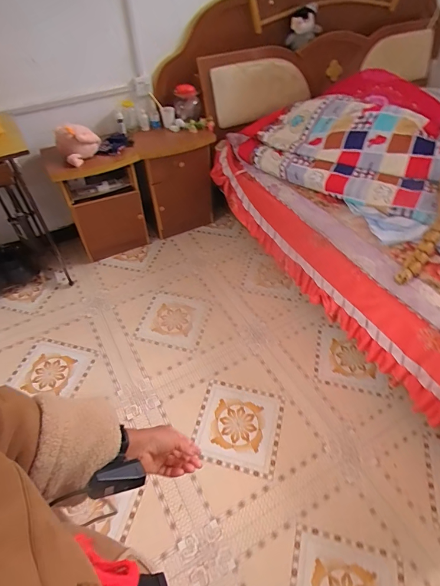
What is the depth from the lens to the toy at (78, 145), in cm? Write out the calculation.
Opposite edges: (55, 141), (101, 141)
True size across the line of sight ≈ 19.8 cm
Size in the image = 101 − 55 = 46 px
Focal length ≈ 350 px
Depth = focal length × true size ÷ size in the image = 350 × 19.8 ÷ 46 = 150.7 cm
